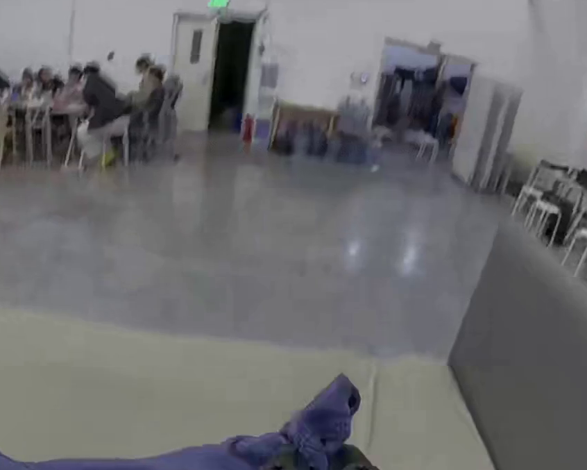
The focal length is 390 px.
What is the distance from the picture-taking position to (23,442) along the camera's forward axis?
2.342ft

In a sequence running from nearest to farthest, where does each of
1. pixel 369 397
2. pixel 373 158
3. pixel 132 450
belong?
1. pixel 132 450
2. pixel 369 397
3. pixel 373 158

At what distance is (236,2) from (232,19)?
0.983ft

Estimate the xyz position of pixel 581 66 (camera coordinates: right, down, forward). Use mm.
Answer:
(5371, -3389, 5776)

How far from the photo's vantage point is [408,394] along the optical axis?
104.9cm

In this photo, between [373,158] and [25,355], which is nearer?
[25,355]

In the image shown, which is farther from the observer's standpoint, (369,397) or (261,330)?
(261,330)

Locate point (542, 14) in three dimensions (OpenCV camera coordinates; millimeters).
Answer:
(4355, -4113, 5505)

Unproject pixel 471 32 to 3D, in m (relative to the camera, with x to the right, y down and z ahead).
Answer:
(2.964, -3.552, 5.790)

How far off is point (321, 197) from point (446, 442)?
3.642 m

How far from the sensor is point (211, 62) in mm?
6212

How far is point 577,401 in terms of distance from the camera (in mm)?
589

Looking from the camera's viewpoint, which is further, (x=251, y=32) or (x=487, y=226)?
(x=251, y=32)

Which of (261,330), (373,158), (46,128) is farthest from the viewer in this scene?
(373,158)

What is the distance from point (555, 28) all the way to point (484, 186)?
137.60 inches

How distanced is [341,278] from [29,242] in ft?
7.784

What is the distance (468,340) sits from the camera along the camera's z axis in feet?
3.535

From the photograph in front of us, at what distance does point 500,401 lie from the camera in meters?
0.856

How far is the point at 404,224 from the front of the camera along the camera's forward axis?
13.123ft

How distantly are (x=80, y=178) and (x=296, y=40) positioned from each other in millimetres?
3956

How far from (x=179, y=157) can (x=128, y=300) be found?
341.8 cm

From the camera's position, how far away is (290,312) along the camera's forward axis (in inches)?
90.83

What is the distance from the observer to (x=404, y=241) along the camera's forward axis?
139.97 inches
